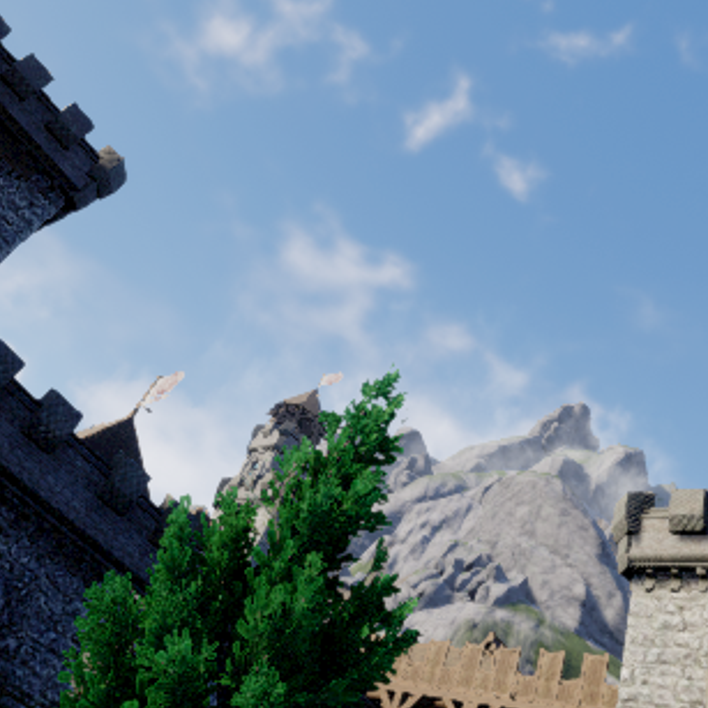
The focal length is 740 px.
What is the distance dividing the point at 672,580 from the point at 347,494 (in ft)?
85.0

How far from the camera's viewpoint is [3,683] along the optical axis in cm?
2716

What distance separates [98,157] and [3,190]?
466 centimetres

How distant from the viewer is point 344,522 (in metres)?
6.30

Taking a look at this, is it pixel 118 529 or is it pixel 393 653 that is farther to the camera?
pixel 118 529

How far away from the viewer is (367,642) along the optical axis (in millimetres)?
6035

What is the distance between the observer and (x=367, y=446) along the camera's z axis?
718 cm

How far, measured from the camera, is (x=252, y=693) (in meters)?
4.57

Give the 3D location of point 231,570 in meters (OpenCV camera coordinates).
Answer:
(-0.99, 1.75, 6.39)

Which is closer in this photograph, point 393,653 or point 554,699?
point 393,653

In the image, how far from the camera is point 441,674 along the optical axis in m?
36.1

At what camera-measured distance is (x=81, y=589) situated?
2960 centimetres

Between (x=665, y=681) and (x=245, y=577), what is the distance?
24988 mm

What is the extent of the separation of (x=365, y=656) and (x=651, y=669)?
2544 cm

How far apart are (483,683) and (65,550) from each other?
1888cm

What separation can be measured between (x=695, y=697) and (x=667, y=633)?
2.44 meters

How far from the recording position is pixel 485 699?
1331 inches

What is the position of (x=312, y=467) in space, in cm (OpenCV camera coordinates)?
(-38, 106, 739)

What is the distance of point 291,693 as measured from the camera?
5488 mm

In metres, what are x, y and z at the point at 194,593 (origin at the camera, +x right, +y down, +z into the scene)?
(-1.16, 1.75, 5.79)
